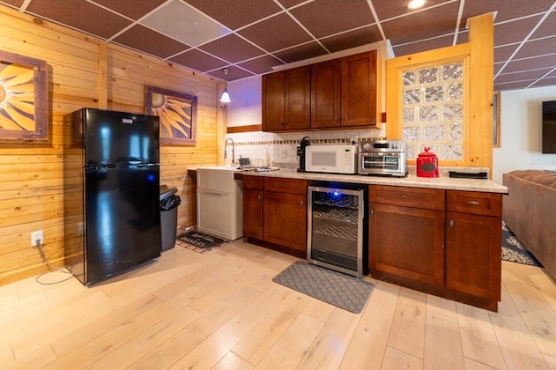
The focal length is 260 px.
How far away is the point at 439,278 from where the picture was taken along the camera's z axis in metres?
2.07

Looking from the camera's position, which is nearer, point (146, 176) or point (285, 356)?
point (285, 356)

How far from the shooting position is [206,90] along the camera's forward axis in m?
4.05

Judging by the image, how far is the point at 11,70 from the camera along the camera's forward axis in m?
2.25

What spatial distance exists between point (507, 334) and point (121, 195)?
10.5ft

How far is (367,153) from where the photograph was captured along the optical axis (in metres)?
2.62

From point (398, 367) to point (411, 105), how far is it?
8.05ft

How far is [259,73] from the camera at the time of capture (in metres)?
3.91

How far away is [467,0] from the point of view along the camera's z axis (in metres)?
2.14

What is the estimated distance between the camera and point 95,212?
228 cm

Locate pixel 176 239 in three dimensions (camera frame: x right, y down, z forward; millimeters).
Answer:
(-1377, 735, 3487)

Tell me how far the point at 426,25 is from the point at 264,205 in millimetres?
2485

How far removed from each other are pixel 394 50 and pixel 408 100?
2.54ft

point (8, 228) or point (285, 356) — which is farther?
point (8, 228)

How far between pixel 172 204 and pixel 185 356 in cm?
192

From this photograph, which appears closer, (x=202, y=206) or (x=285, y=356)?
(x=285, y=356)

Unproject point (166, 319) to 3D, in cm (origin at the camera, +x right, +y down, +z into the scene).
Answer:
(-80, 96, 184)

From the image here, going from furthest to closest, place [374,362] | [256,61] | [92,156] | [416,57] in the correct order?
[256,61], [416,57], [92,156], [374,362]

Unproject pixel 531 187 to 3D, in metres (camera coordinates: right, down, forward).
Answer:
(2.87, 0.02, 2.91)

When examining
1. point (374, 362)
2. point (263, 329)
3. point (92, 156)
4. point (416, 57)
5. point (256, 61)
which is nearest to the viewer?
point (374, 362)

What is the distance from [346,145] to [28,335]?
2.95m

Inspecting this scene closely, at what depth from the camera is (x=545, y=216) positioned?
2.52m

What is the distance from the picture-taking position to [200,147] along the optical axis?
4011 mm
